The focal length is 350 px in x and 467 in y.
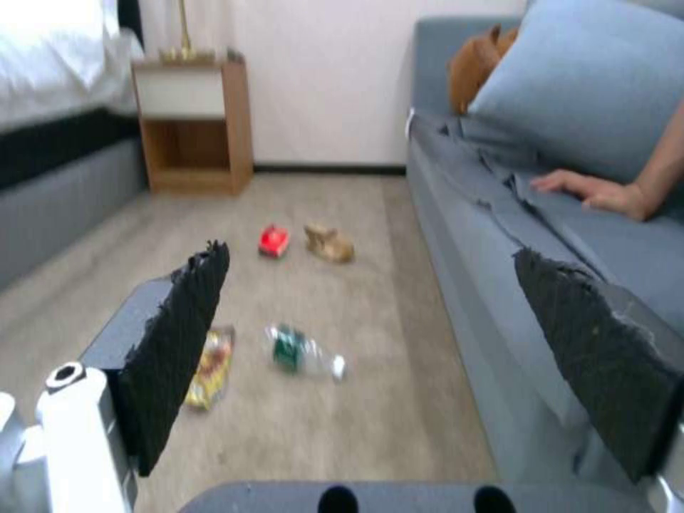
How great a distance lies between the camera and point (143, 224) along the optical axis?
1345 millimetres

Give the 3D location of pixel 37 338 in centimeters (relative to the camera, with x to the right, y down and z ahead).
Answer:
(-72.6, 14.3, 82.1)

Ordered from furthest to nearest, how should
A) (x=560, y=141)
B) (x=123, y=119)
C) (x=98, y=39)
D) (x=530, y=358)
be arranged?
(x=123, y=119) → (x=98, y=39) → (x=560, y=141) → (x=530, y=358)

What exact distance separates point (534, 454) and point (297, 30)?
5.423ft

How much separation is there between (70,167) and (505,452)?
1.46 m

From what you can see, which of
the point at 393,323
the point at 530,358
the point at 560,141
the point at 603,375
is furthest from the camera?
the point at 393,323

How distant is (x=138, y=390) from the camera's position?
0.221ft

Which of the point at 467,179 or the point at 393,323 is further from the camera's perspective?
the point at 393,323

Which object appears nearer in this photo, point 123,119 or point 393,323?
point 393,323

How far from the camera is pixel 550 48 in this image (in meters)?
0.68

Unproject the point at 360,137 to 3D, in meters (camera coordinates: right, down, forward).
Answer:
(0.097, -0.471, 1.795)

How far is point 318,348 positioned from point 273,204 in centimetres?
83.5

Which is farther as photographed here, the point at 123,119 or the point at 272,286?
the point at 123,119

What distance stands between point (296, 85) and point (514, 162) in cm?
124.0

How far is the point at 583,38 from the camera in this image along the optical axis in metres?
0.66

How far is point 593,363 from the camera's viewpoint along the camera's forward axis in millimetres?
89

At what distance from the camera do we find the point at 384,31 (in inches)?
64.86

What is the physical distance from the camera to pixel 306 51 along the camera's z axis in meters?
1.70

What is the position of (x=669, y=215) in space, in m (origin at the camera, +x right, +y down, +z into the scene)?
(0.526, -0.052, 0.553)

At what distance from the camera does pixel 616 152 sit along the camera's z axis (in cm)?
62.4

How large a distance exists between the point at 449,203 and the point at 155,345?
768mm

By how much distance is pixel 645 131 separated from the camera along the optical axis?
595 mm

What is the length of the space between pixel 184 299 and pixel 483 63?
1.32m
